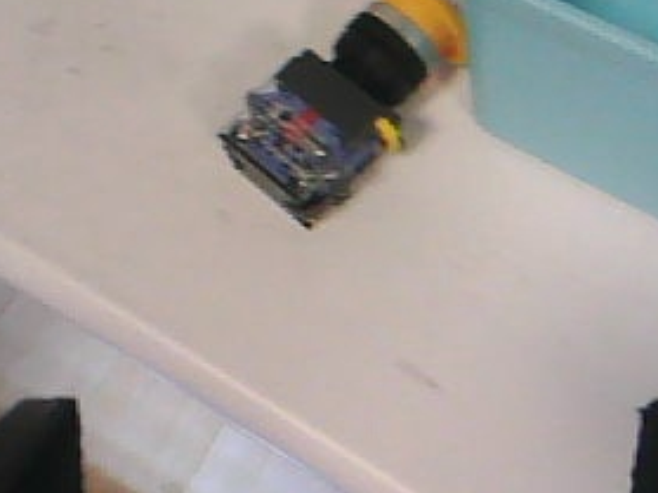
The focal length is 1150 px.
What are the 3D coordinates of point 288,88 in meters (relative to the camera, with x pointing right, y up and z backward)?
(-0.012, 0.048, -0.349)

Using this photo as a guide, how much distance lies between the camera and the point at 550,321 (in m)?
0.353

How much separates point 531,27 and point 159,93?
15.1cm

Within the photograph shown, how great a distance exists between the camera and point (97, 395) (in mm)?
1165

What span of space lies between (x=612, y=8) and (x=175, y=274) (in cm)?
16.7

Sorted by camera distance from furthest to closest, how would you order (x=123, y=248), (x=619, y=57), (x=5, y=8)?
(x=5, y=8)
(x=123, y=248)
(x=619, y=57)

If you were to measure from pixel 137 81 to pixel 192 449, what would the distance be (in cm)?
79.6

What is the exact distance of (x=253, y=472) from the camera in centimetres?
112.8

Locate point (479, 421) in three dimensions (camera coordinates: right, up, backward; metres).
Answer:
(0.045, -0.052, -0.345)

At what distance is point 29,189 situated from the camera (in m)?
0.379

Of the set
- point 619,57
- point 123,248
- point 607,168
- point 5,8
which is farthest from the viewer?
point 5,8

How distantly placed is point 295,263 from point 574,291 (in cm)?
8.7

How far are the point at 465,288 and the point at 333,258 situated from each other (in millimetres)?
43

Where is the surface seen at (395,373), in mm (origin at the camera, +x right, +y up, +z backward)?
(20, -39, -352)

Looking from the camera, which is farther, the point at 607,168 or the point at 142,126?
the point at 142,126

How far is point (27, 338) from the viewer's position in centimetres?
118.9

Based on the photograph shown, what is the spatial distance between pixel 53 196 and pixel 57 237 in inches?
0.55

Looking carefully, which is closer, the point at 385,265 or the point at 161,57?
the point at 385,265

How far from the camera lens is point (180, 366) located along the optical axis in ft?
1.187

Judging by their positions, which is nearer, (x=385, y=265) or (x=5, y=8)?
(x=385, y=265)

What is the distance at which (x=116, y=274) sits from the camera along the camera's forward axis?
0.368 meters

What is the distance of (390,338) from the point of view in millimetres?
355

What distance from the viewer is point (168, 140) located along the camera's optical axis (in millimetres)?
381
